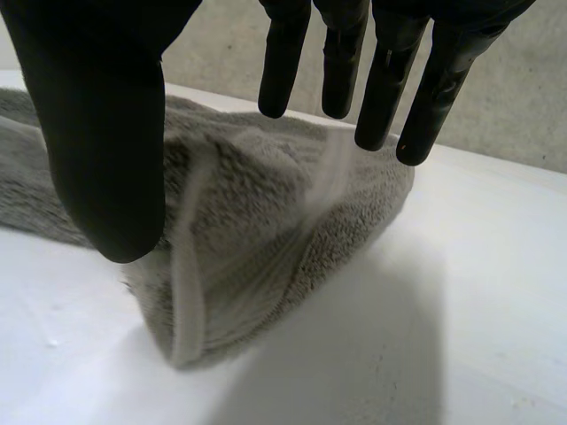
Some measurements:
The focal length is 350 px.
lens-to-surface at (239, 87) distance: 0.749 m
the surface at (212, 58) to the surface at (400, 343) straight line: 0.748 m
estimated depth of the surface at (212, 58): 0.758 m
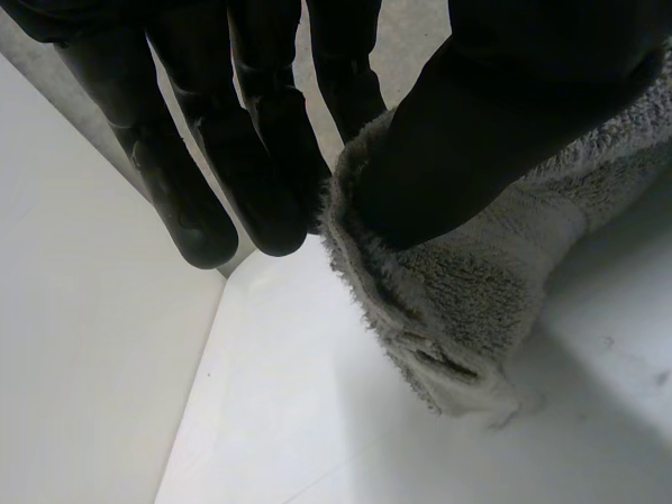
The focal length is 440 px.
lens-to-surface at (508, 430) distance: 0.168 m
the surface at (101, 199) to the surface at (366, 335) straight line: 0.449 m
estimated depth of the surface at (593, 474): 0.137 m
